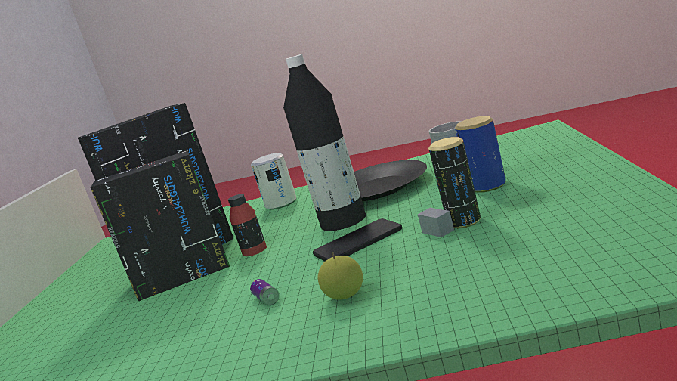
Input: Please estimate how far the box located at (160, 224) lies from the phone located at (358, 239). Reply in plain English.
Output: They're about 33.3 centimeters apart.
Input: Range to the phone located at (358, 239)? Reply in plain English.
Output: 95.9 centimeters from the camera.
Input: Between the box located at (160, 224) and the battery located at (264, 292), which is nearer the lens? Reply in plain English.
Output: the battery
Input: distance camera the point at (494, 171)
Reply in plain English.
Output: That's 100.9 centimeters.
